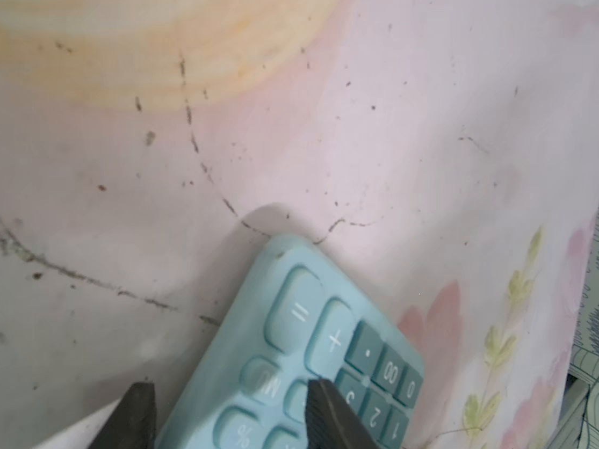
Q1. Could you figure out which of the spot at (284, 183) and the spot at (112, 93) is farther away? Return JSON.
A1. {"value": "spot at (284, 183)"}

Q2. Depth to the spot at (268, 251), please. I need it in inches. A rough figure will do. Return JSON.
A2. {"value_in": 4}

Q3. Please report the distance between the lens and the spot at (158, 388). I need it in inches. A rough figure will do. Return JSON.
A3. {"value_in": 4}

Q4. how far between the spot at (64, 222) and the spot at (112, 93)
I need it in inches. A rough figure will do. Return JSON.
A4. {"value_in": 1}

